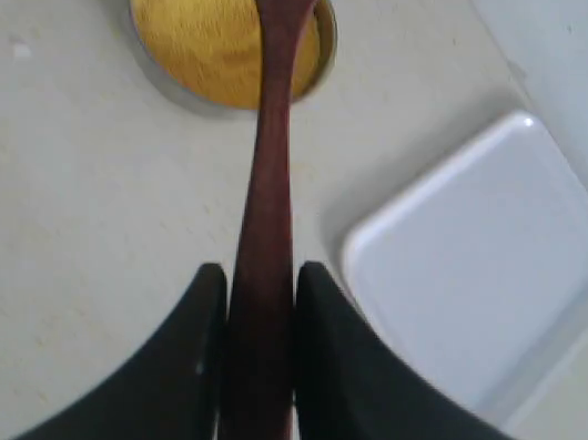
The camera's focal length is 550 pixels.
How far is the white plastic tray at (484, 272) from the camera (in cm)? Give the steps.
Real size ≈ 18.6 cm
Opposite edges: (422, 179), (559, 361)
Size in the image = sqrt((559 - 422)^2 + (361 - 179)^2) = 228 px
Depth = focal length * real size / size in the image = 550 * 18.6 / 228 = 44.9 cm
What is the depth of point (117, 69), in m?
0.37
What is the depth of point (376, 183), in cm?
42.7
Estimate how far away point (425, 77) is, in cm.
47.8
